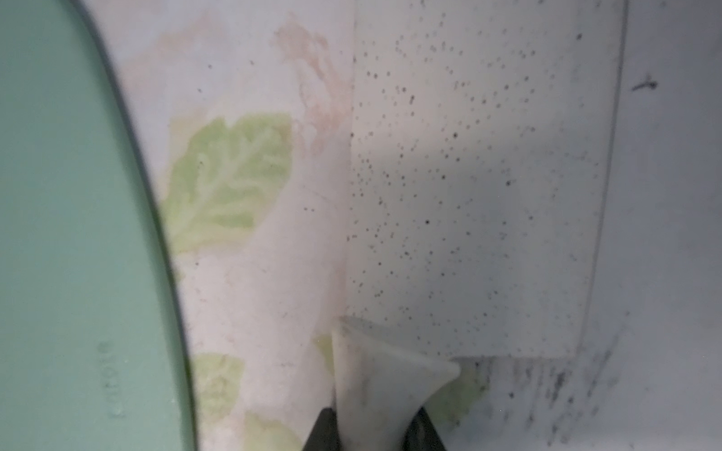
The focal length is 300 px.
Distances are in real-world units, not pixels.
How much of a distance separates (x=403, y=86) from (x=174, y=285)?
0.280 feet

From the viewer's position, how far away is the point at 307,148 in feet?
0.280

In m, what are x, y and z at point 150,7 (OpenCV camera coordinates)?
(-0.056, -0.054, 0.083)

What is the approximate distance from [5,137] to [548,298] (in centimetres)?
16.2

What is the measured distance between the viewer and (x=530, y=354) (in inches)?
3.44

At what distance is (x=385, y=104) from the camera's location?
0.270 feet

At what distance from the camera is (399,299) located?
0.285 feet

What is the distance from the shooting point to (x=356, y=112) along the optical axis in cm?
8.3

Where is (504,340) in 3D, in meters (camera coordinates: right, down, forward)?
(0.041, 0.031, 0.087)

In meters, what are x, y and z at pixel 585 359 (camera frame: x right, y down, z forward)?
(0.066, 0.037, 0.087)

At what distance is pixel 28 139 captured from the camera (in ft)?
0.290

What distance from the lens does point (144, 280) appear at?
0.090m

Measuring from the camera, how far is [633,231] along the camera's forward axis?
83 mm

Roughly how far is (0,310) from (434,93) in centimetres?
14.6

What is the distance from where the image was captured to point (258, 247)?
89mm

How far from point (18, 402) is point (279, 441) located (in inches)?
3.48

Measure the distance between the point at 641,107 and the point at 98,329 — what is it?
0.166m

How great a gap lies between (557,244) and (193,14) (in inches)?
4.48
